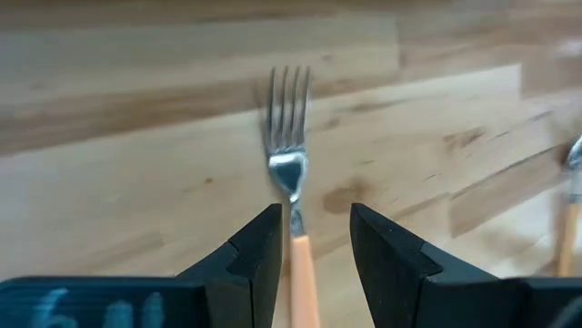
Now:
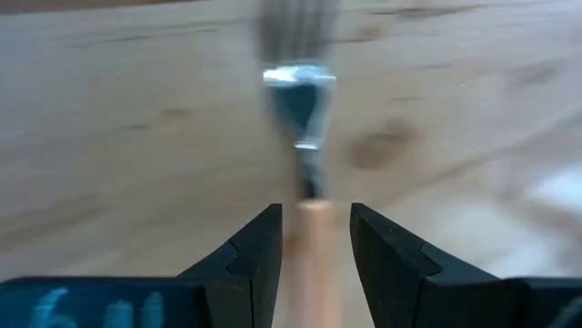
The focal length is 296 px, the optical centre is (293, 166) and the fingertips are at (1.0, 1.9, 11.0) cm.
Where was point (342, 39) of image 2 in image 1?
[315, 129]
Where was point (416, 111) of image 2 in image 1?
[371, 170]
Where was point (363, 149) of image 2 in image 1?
[333, 200]
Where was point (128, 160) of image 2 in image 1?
[180, 211]
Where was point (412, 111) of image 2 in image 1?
[368, 171]
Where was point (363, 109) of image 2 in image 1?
[331, 172]
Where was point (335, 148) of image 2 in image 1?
[312, 201]
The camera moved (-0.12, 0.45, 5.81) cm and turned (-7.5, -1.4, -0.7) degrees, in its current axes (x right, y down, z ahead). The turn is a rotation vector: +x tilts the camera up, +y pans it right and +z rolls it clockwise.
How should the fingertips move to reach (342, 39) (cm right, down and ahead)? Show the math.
Match in image 1: (315, 129)
Lens distortion: small
Without the rotation = (315, 129) rotated by (7.5, 1.4, 0.7) degrees = (324, 89)
Disparity in y = 89 - 39 = 50 px
Pixels from centre = 89 - 166 = -77 px
Depth = (focal length * move down - pixels from centre * move ahead) / disparity = (296 * 0.45 - (-77) * 5.81) / 50 = (133.2 - (-447.37)) / 50 = 580.57 / 50 = 11.6 cm
Right of the camera = (x - centre x) * depth / focal length = (342 - 293) * 11.6 / 296 = 1.9 cm
Down from the camera = (y - centre y) * depth / focal length = (39 - 166) * 11.6 / 296 = -5.0 cm
From the fingertips = (right, down, depth) - fingertips = (1.9, -5.0, 11.6) - (1.0, 1.9, 11.0) = (0.9, -6.9, 0.6) cm
Between the fingers? no
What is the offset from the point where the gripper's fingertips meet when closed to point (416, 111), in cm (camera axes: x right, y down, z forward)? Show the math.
Match in image 1: (371, 170)
Lens distortion: small
Without the rotation = (371, 170) rotated by (7.5, 1.4, 0.7) degrees = (380, 132)
Disparity in x = 380 - 416 = -36 px
Pixels from centre = 380 - 293 = 87 px
Depth = (focal length * move right - pixels from centre * move ahead) / disparity = (296 * (-0.12) - 87 * 5.81) / (-36) = (-35.52 - 505.47) / (-36) = -540.99 / (-36) = 15.0 cm
Right of the camera = (x - centre x) * depth / focal length = (416 - 293) * 15.0 / 296 = 6.2 cm
Down from the camera = (y - centre y) * depth / focal length = (111 - 166) * 15.0 / 296 = -2.8 cm
From the fingertips = (right, down, depth) - fingertips = (6.2, -2.8, 15.0) - (1.0, 1.9, 11.0) = (5.2, -4.7, 4.0) cm
Between the fingers? no
